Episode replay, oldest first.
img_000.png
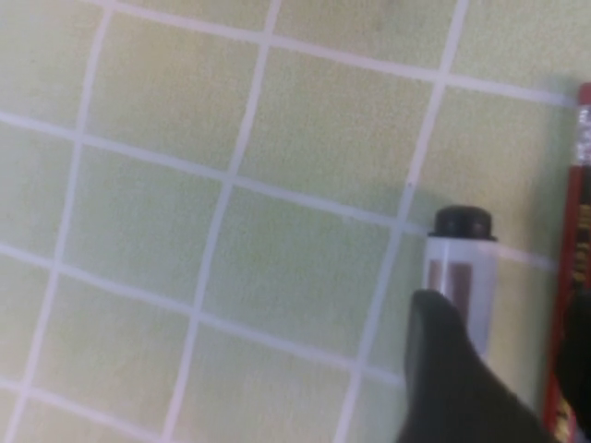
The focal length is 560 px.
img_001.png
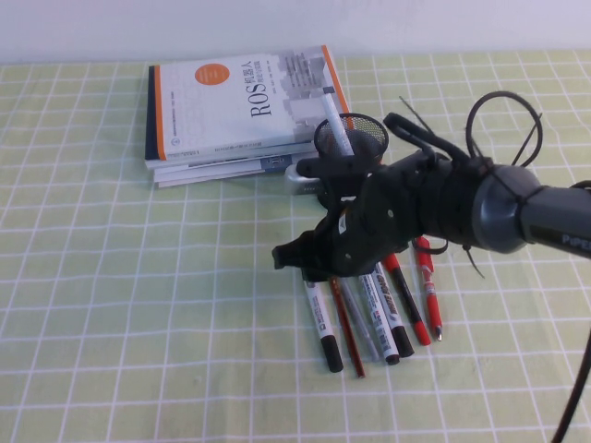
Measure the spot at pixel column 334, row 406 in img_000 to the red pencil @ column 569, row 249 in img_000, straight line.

7.4 centimetres

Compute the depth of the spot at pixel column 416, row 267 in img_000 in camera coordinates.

15.2 centimetres

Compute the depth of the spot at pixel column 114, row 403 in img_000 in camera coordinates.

17.4 centimetres

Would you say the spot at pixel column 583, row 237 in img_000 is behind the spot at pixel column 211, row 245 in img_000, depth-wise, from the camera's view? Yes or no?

no

